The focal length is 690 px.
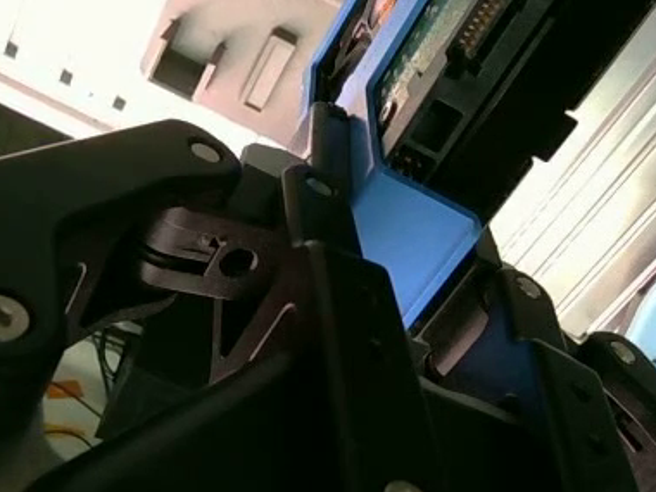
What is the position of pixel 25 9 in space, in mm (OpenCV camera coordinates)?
(-205, -160, 459)

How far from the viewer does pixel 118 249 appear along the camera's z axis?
0.345 feet

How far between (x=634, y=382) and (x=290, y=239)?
0.208 ft

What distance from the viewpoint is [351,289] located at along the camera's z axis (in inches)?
3.67

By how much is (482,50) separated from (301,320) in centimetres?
6.5

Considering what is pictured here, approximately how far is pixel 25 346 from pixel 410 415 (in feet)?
0.138

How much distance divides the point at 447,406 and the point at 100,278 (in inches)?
2.14

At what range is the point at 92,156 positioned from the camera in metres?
0.098

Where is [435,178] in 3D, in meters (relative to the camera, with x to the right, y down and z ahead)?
(0.022, -0.013, 0.135)

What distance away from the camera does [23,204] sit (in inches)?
3.33

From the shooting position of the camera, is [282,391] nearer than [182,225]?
Yes

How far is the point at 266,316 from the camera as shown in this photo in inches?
4.12

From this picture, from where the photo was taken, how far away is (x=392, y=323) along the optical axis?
0.300 feet

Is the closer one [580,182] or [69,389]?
[580,182]

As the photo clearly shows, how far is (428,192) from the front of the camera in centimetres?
13.3

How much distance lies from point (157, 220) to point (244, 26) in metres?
0.375

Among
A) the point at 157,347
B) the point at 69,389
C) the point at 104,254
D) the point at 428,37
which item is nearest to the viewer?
the point at 104,254

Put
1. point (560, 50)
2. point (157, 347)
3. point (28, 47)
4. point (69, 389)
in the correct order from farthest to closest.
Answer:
point (69, 389), point (157, 347), point (28, 47), point (560, 50)

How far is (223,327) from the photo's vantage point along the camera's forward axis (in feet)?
0.379

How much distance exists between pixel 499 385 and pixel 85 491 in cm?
7.0

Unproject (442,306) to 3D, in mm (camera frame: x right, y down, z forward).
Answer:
(24, 13, 143)

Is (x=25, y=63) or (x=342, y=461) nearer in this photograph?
(x=342, y=461)

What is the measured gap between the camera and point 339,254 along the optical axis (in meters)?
0.099
